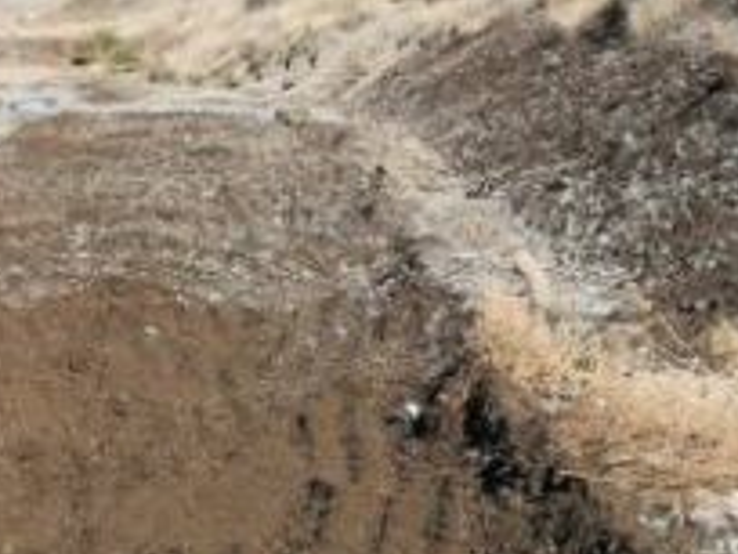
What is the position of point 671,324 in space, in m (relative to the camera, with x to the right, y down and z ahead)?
(1.62, 0.25, 9.02)

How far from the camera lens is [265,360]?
9.16m

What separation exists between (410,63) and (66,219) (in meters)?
9.67

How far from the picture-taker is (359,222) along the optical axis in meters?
13.2

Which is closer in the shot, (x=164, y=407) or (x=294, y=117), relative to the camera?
(x=164, y=407)

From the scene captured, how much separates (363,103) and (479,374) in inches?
563

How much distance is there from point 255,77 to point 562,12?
1063cm

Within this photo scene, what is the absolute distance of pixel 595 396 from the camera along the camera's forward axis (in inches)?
288

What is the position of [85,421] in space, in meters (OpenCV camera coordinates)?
(-1.40, 0.71, 7.99)

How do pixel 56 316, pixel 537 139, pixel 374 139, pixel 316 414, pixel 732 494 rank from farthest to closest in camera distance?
1. pixel 374 139
2. pixel 537 139
3. pixel 56 316
4. pixel 316 414
5. pixel 732 494

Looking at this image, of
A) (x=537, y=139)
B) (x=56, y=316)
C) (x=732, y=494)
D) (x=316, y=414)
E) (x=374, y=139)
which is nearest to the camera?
(x=732, y=494)

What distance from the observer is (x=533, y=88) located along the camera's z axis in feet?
54.5

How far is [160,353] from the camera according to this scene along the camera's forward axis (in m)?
9.30

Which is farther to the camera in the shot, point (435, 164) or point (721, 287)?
point (435, 164)

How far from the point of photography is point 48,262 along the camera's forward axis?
11.9 meters

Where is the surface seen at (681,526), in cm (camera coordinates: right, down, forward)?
(113, 91, 609)

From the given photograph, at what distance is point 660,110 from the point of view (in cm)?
1322

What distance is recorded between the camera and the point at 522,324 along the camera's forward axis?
843cm

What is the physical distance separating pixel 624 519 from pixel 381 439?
1.79 metres

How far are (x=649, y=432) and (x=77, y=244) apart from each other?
6.74 metres

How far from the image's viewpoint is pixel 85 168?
17.3 m

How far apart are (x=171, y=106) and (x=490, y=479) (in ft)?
56.7

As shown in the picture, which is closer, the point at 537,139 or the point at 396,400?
the point at 396,400
